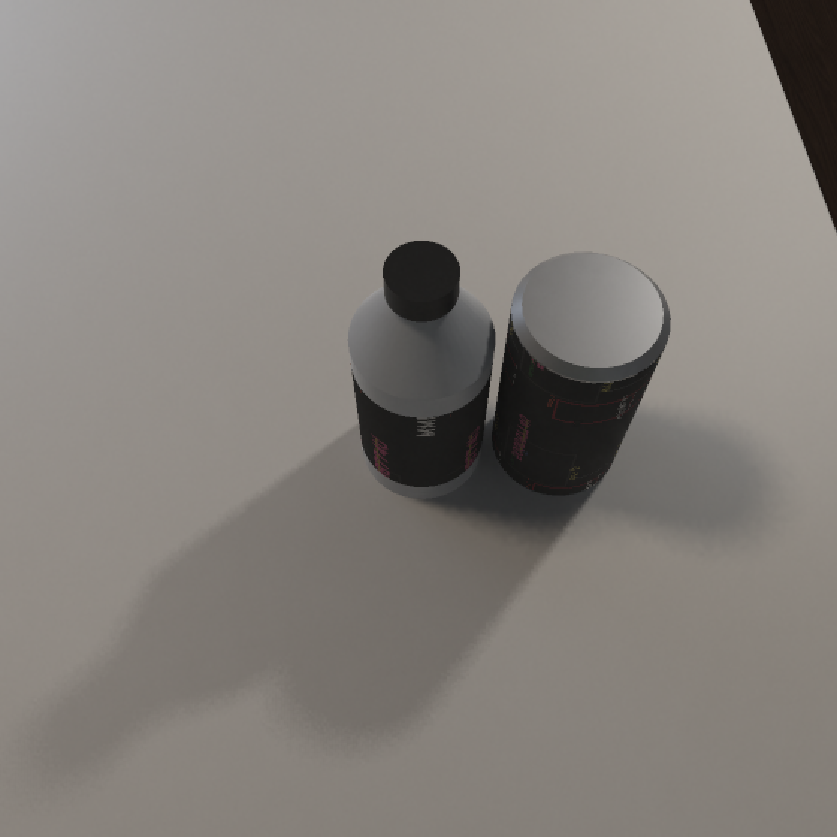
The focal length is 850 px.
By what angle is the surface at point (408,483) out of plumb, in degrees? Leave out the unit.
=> 0
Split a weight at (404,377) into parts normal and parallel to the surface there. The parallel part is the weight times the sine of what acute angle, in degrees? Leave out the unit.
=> 57
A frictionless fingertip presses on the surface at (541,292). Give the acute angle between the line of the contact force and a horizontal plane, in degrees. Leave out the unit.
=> 90
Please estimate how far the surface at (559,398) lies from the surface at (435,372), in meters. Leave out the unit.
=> 0.05
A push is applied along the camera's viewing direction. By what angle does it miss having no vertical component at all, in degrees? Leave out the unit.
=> 61
